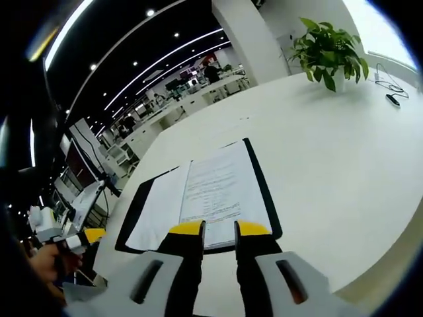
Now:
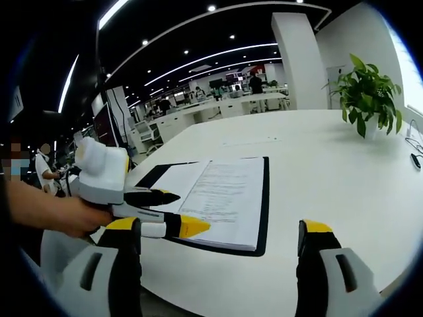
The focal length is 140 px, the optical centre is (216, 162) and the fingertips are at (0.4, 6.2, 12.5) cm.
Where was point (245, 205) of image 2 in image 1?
[244, 193]
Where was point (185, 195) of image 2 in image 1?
[179, 204]
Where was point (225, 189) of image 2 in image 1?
[217, 184]
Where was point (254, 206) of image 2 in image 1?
[252, 191]
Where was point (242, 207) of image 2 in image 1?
[242, 195]
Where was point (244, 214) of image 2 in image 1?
[246, 202]
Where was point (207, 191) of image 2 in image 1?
[200, 192]
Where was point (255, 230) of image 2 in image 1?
[264, 214]
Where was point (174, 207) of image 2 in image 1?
[173, 220]
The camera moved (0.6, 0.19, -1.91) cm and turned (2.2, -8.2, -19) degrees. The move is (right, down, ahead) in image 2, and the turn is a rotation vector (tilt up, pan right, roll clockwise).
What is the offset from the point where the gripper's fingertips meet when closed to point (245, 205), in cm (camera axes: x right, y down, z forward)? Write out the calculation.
In image 1: (244, 193)
Lens distortion: small
With the camera's turn undone = (244, 193) rotated by (-2.2, 8.2, 19) degrees = (252, 211)
Shift in x = 252 - 245 = 7 px, too small to triangulate
Estimated depth ~ 27.3 cm
Right of the camera ~ 5.9 cm
Down from the camera ~ 8.9 cm
From the fingertips = (right, down, depth) - fingertips = (5.9, 8.9, 27.3) - (0.4, 6.2, 12.5) = (5.5, 2.7, 14.8) cm
Between the fingers? no
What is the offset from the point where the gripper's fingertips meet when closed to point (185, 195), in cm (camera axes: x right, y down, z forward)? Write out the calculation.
In image 1: (179, 204)
Lens distortion: small
With the camera's turn undone = (179, 204) rotated by (-2.2, 8.2, 19) degrees = (187, 197)
Shift in x = 187 - 185 = 2 px, too small to triangulate
Estimated depth ~ 35.6 cm
Right of the camera ~ -8.3 cm
Down from the camera ~ 8.7 cm
From the fingertips = (right, down, depth) - fingertips = (-8.3, 8.7, 35.6) - (0.4, 6.2, 12.5) = (-8.7, 2.5, 23.1) cm
Between the fingers? no
